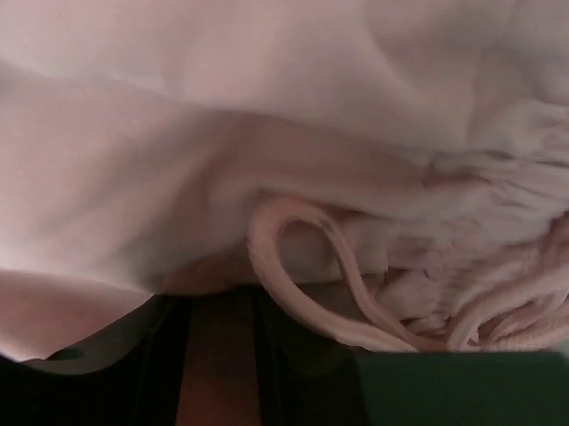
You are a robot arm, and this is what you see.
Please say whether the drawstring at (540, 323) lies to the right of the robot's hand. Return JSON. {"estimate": true}
